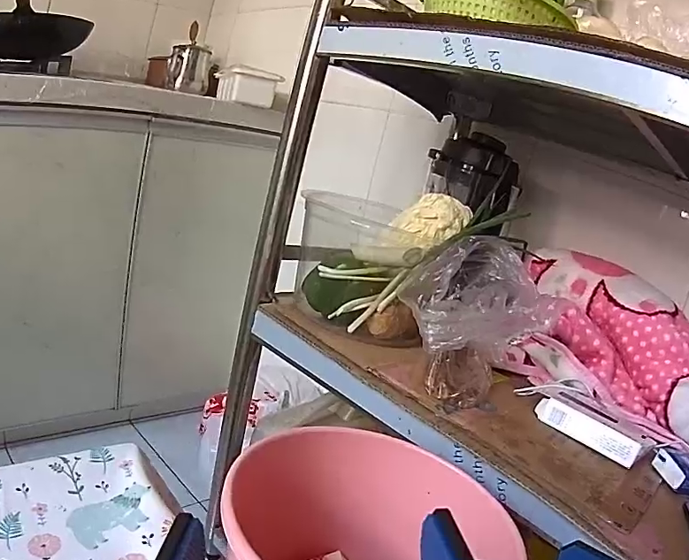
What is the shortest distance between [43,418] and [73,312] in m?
0.254

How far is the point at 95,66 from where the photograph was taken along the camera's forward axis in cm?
137.8

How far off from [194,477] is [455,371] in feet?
2.481

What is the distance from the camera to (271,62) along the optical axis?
1.360 meters

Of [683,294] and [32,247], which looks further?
[32,247]

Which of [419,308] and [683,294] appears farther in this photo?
[683,294]

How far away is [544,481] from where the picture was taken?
449 millimetres

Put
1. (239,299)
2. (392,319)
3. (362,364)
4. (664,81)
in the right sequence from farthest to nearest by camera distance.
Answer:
(239,299)
(392,319)
(362,364)
(664,81)

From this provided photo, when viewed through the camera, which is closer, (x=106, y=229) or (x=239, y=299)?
(x=106, y=229)

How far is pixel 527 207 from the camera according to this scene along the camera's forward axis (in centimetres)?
88.1

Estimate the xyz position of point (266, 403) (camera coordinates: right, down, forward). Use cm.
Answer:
(-15.5, 24.4, 105.5)

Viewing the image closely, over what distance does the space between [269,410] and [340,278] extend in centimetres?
46.6

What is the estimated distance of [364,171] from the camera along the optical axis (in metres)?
1.145

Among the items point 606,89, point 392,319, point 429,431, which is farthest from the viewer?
point 392,319

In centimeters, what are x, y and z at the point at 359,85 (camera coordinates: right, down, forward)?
(3.6, -43.4, 115.8)

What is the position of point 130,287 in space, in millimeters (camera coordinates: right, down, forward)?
(-452, 5, 1099)

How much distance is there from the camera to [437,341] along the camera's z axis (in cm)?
56.7

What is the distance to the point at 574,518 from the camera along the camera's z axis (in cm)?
41.7

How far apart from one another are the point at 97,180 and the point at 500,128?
0.745m

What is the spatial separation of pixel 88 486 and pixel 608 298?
2.203 feet

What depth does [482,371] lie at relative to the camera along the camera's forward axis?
1.945 ft

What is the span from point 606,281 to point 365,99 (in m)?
0.662

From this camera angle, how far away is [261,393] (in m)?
1.106
